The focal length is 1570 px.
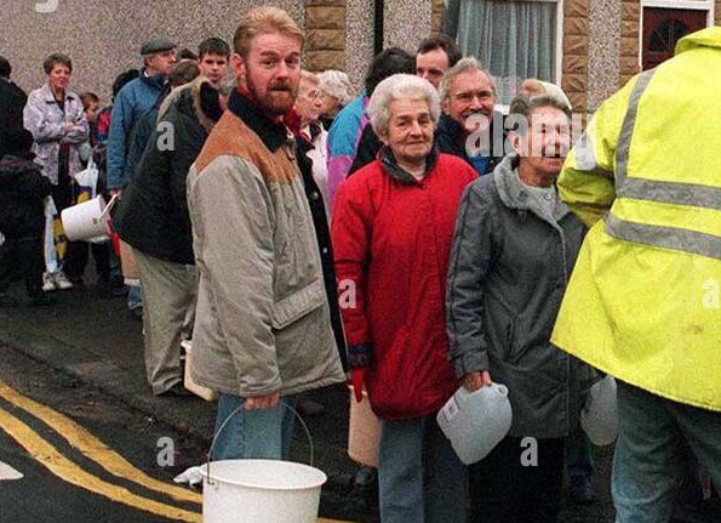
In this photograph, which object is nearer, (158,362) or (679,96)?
(679,96)

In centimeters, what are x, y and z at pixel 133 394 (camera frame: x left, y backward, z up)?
(126, -902, -74)

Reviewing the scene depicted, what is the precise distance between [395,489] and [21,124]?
7503 mm

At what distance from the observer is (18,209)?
12.2m

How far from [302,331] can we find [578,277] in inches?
45.5

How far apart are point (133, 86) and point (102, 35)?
7.44 meters

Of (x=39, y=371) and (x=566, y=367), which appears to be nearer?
(x=566, y=367)

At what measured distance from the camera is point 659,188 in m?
3.88

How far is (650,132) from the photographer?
3929mm

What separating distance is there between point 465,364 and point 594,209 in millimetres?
1156

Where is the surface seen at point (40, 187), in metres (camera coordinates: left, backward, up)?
(2.41, -12.23, 0.57)

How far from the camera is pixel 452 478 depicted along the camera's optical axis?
572 cm

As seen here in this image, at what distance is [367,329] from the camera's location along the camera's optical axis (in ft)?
18.5

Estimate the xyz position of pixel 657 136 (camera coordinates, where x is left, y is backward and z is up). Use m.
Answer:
(-0.75, -3.91, 0.31)

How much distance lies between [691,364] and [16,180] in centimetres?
902

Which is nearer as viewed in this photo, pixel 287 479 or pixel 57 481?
pixel 287 479

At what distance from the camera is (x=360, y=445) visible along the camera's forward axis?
609cm

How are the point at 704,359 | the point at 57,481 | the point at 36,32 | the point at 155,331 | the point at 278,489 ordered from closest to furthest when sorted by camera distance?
the point at 704,359
the point at 278,489
the point at 57,481
the point at 155,331
the point at 36,32

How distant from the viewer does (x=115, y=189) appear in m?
10.7

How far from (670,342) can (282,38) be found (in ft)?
5.69

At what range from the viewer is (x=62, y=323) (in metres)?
11.5

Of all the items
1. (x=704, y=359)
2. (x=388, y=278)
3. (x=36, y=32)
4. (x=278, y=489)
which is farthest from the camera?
(x=36, y=32)

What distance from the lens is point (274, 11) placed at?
499 centimetres
